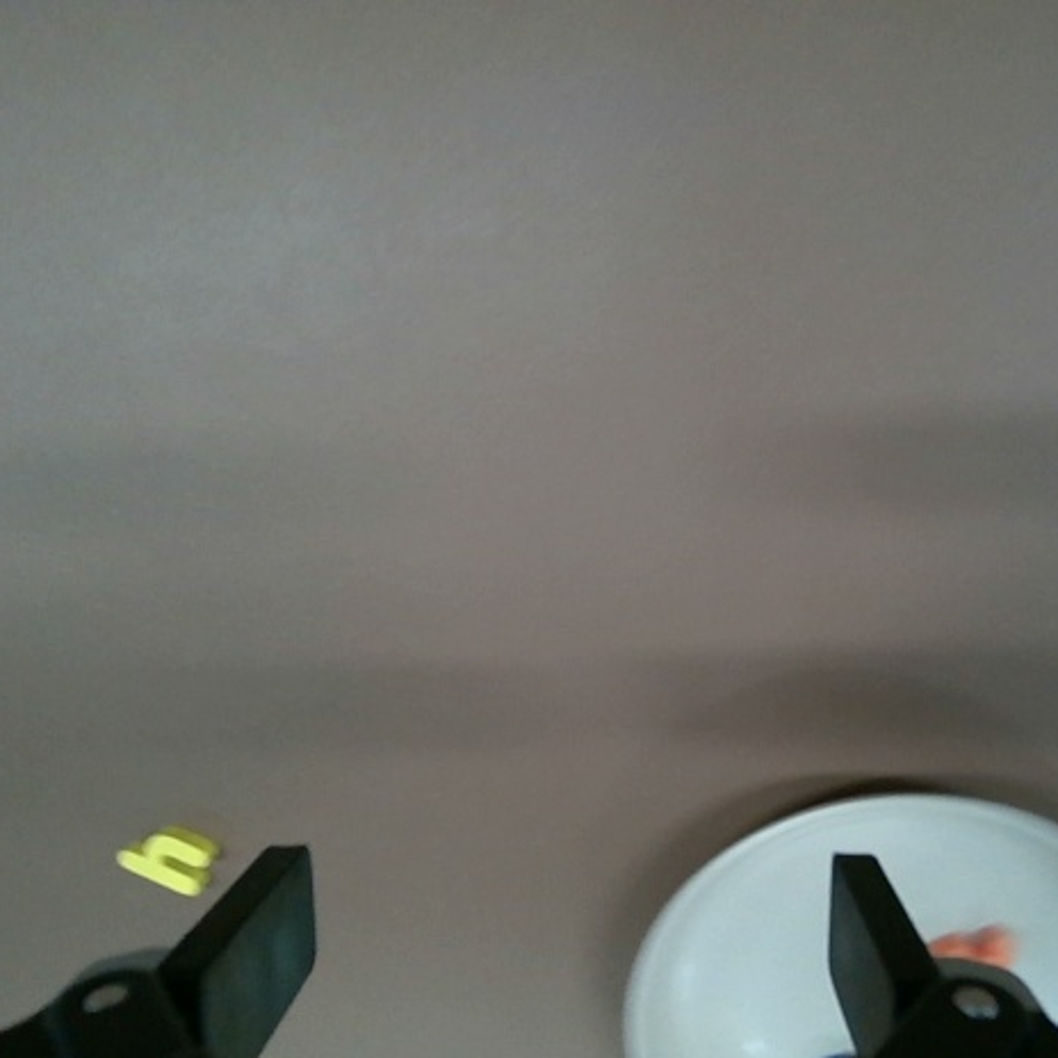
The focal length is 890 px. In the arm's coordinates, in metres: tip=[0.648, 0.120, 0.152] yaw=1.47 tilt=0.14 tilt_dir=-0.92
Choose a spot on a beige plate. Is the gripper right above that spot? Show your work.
Beige plate: at (746, 956)
Going straight down, the gripper lands at: (648, 625)
Gap right in the picture ≈ 0.036 m
Gap up in the picture ≈ -0.132 m
Picture right, in the arm's axes = (cos(yaw), sin(yaw)) = (cos(1.47), sin(1.47)) = (0.101, 0.995)
Picture up, in the arm's axes = (-sin(yaw), cos(yaw)) = (-0.995, 0.101)
Move = gap right × picture right + gap up × picture up = 0.036 × (0.101, 0.995) + (-0.132) × (-0.995, 0.101) = (0.135, 0.022) m
Goal = tip + move = (0.648, 0.120) + (0.135, 0.022) = (0.783, 0.142) m
Distance to move = √(0.135² + 0.022²) = 0.137 m
Lined up (within 0.02 m)? 0.137 ≥ 0.02, so no
